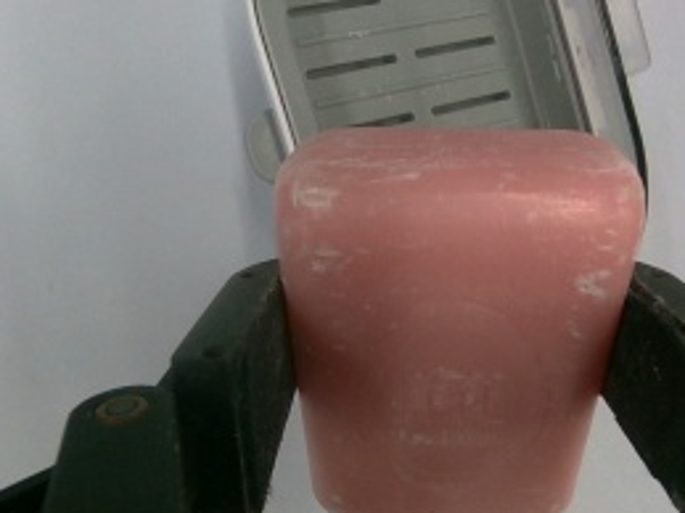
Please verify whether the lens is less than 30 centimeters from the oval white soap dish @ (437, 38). yes
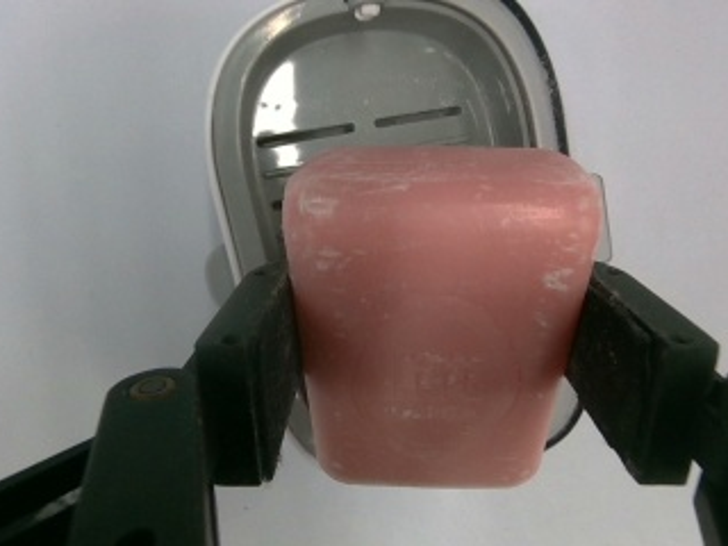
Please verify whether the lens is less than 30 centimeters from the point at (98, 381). yes
